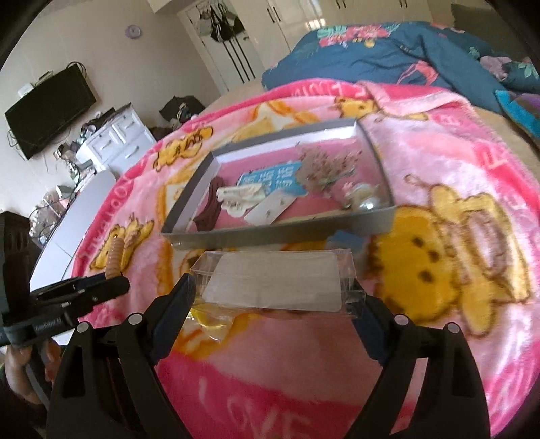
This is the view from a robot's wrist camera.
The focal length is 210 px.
How far into the scene is the spot at pixel (420, 118), counting from the camera in cm? Just the number. -> 30.3
i need the depth for the spot at pixel (241, 290)
[cm] Just the number. -> 10.3
Need depth of the spot at pixel (358, 133) from the camera. [cm] Just the number. -> 30.8
The spot at pixel (166, 71) is further than the spot at pixel (351, 330) by how much in cm? Just the number. -> 170.5
